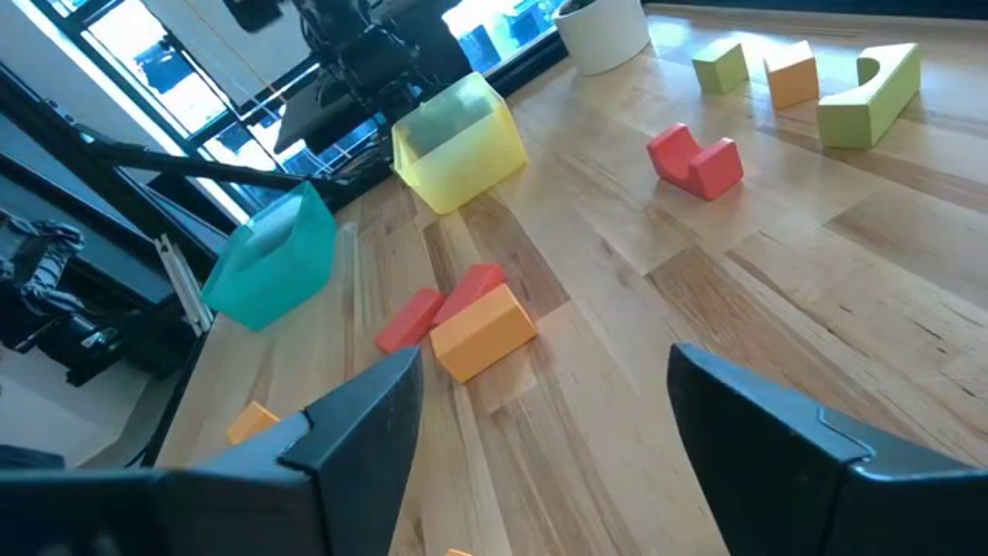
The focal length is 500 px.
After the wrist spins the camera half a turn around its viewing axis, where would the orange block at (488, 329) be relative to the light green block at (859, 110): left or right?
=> right
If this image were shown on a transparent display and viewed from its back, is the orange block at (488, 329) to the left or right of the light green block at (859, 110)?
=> right
